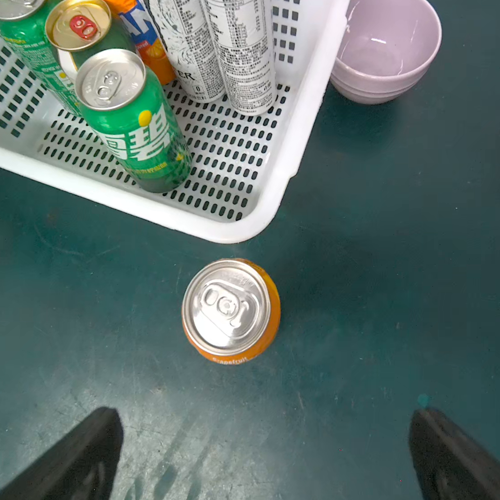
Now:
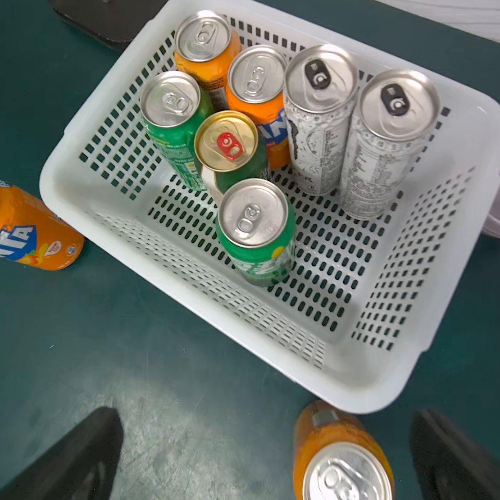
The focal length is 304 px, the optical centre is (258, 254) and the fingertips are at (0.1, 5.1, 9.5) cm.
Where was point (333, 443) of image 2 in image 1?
[210, 266]
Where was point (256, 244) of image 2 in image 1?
[116, 105]
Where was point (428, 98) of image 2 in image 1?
out of view
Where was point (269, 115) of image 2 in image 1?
[125, 0]
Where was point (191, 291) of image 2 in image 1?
[80, 179]
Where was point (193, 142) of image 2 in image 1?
[45, 30]
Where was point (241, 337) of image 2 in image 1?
[135, 208]
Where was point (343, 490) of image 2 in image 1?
[223, 304]
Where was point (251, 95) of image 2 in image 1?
out of view
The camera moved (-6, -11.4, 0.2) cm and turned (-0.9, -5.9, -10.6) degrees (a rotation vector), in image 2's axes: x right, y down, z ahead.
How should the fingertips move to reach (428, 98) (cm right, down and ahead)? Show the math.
In image 1: out of view, so can't triangulate
Estimated depth ≈ 21.0 cm
Right of the camera ≈ 11.7 cm
Down from the camera ≈ -10.1 cm
From the fingertips = (right, down, depth) - fingertips = (11.7, -10.1, 21.0) - (0.1, 5.1, 9.5) = (11.6, -15.2, 11.5) cm
If I closed now, would that point be between the fingertips? no
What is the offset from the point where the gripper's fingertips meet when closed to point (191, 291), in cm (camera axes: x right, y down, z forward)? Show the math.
In image 1: (80, 179)
Lens distortion: small
Without the rotation = (80, 179) rotated by (0.9, 5.9, 10.6) degrees = (135, 151)
Parallax in y = 151 - 291 = -140 px
Pixels from centre = 151 - 254 = -103 px
Depth = (focal length * move down - pixels from centre * move ahead) / parallax = (304 * (-11.4) - (-103) * 0.2) / (-140) = (-3465.6 - (-20.6)) / (-140) = -3445 / (-140) = 24.6 cm
Right of the camera ≈ -5.4 cm
Down from the camera ≈ 2.8 cm
From the fingertips = (right, down, depth) - fingertips = (-5.4, 2.8, 24.6) - (0.1, 5.1, 9.5) = (-5.5, -2.3, 15.1) cm
If I closed now, would that point be between the fingertips? no
